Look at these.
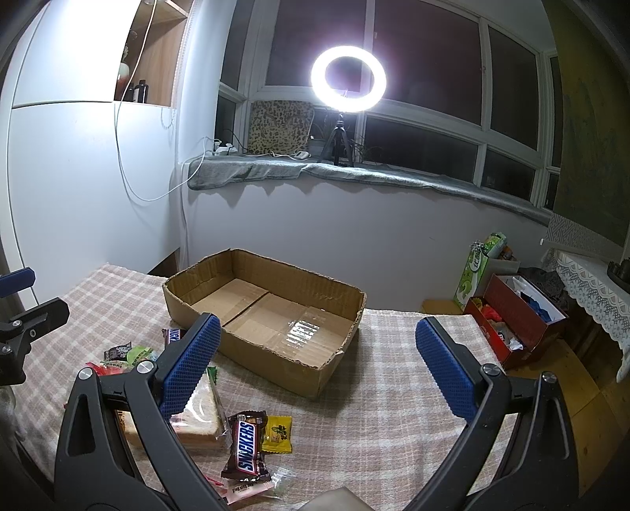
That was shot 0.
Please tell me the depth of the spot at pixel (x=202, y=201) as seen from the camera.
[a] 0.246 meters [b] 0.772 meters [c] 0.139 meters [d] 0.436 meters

b

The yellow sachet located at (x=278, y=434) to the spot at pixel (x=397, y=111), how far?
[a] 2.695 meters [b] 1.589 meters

b

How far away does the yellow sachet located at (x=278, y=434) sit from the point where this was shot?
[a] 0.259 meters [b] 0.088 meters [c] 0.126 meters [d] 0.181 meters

d

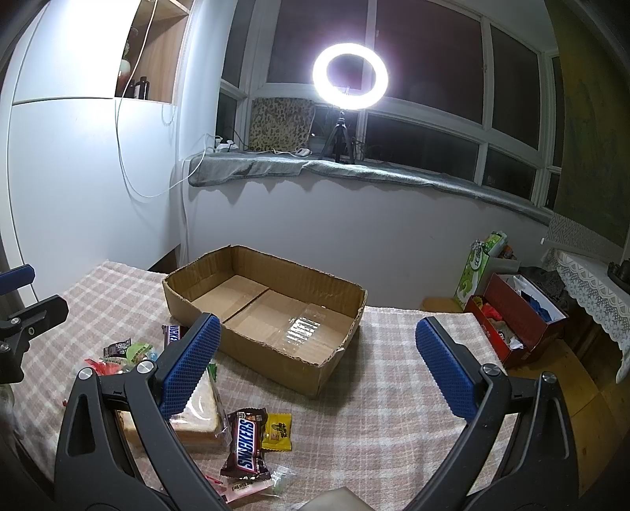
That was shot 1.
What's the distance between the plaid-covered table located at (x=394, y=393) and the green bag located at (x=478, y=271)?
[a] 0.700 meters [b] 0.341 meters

a

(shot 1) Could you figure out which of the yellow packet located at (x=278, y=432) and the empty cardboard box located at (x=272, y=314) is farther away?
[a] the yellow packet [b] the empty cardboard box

b

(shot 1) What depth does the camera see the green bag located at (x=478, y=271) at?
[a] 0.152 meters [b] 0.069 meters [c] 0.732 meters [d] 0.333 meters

c

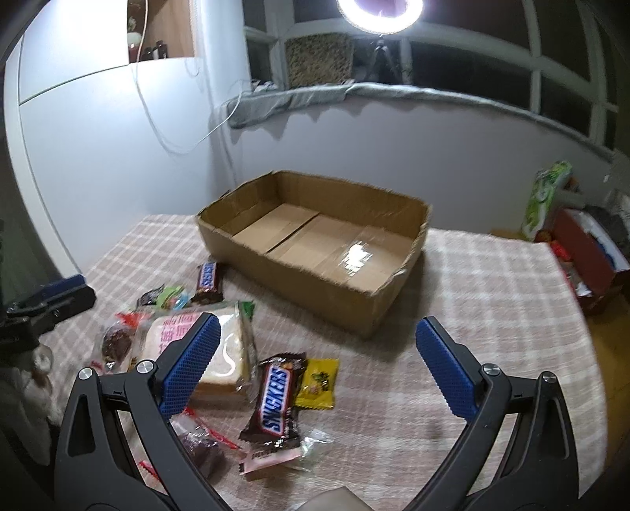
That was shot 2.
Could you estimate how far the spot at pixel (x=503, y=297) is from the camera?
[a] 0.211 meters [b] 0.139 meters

a

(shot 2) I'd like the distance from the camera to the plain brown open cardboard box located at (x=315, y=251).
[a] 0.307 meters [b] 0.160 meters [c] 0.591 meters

a

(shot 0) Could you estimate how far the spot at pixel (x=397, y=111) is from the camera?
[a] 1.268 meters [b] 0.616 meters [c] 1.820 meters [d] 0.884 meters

a

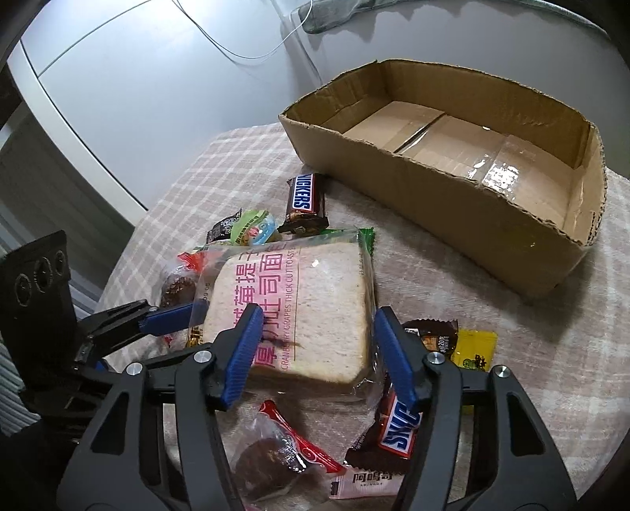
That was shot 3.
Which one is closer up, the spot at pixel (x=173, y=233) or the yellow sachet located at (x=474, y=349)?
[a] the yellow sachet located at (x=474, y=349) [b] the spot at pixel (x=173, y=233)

a

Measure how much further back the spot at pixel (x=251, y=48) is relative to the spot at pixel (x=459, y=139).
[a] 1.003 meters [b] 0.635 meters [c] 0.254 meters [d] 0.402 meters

c

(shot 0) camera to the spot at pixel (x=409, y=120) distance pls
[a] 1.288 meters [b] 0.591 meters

a

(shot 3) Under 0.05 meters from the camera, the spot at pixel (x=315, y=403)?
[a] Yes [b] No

b

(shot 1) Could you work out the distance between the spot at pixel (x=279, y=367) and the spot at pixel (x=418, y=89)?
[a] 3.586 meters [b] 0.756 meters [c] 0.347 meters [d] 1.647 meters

d

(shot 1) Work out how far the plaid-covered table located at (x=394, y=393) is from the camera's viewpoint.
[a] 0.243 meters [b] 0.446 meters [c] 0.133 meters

a

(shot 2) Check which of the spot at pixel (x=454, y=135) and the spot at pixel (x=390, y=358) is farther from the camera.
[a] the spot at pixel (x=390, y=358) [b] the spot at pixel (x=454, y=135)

b

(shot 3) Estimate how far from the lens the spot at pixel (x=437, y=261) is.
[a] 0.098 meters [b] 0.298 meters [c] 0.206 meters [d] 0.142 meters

d

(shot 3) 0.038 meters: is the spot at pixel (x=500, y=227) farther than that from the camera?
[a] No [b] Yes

b

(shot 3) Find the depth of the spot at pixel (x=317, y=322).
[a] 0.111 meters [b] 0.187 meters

a

